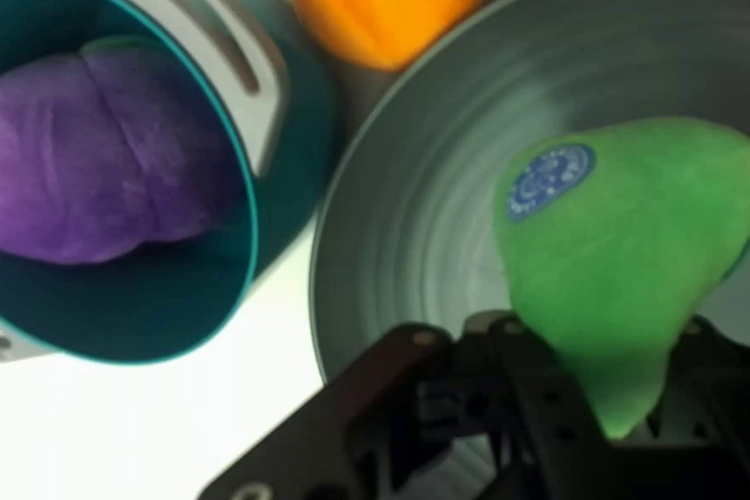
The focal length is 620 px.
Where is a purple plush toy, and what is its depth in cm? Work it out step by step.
Pixel: (86, 162)
Opposite edges: (58, 55), (120, 256)
Apparent span = sqrt((120 - 58)^2 + (256 - 55)^2) = 210 px
Actual span: about 6.3 cm
Distance = focal length * actual span / apparent span = 620 * 6.3 / 210 = 18.6 cm
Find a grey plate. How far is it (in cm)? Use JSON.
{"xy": [406, 247], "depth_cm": 23.2}
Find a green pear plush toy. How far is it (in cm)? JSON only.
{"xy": [627, 196], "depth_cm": 12.9}
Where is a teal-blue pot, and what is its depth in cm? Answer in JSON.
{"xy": [137, 304], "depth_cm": 20.8}
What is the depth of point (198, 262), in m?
0.234
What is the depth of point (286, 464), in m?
0.089
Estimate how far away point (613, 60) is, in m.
0.191
